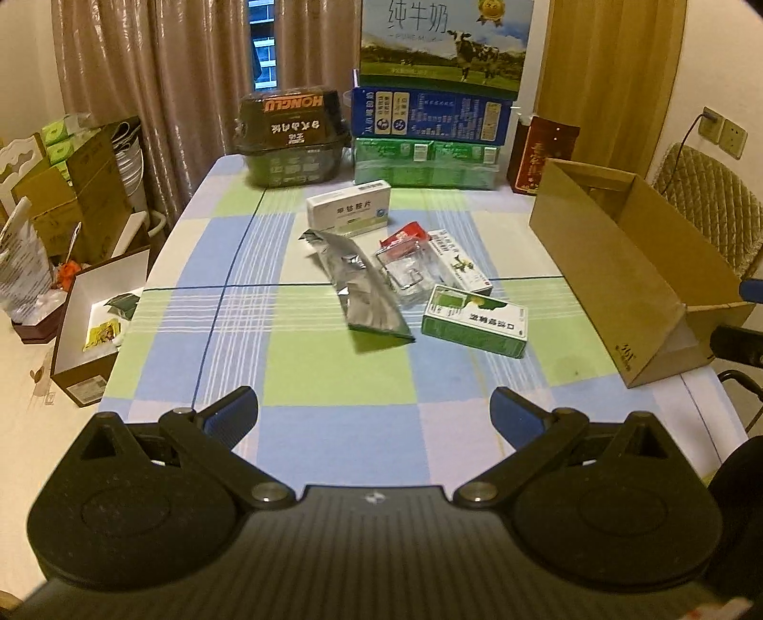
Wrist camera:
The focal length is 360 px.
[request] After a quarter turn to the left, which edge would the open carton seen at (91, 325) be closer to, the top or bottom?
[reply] Bottom
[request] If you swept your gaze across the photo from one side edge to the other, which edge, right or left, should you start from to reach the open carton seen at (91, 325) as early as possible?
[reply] Left
